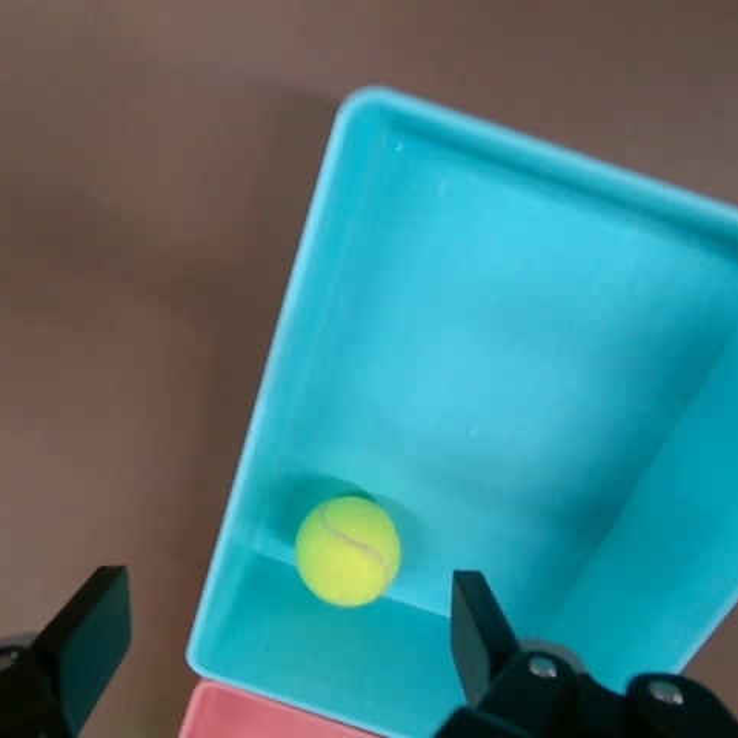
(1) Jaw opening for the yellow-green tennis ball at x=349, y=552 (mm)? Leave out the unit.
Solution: 62
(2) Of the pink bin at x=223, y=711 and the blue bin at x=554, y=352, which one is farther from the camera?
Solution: pink bin
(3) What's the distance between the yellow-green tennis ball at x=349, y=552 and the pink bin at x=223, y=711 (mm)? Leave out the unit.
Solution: 246
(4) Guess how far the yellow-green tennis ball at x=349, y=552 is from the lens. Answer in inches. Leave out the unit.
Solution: 13.2
